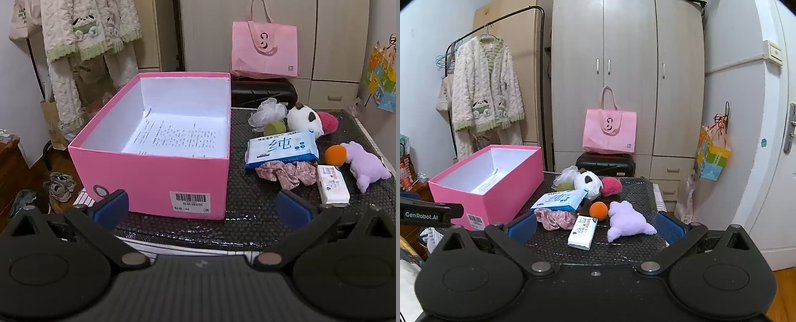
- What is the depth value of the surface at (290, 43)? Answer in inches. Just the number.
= 36.1
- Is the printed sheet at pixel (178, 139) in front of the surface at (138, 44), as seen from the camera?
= Yes
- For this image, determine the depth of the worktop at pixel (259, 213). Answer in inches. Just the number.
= 12.6
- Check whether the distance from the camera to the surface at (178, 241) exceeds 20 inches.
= No
